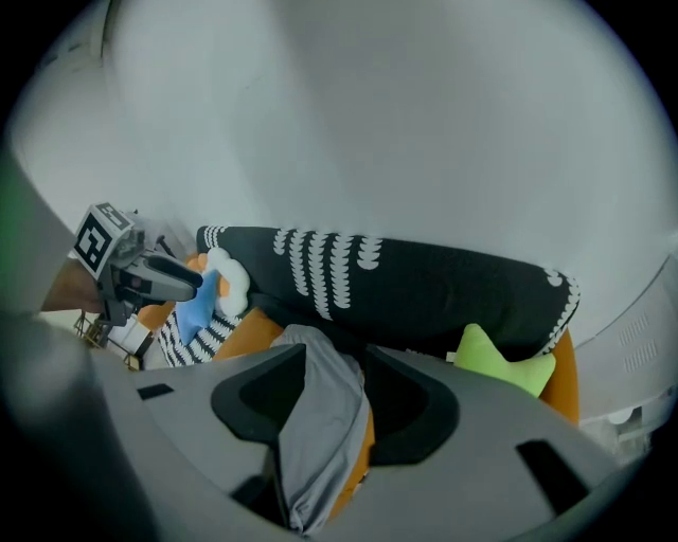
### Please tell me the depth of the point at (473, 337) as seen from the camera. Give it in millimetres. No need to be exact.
251

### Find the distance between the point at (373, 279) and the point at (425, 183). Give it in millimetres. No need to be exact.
212

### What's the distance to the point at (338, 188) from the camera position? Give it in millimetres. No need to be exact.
313

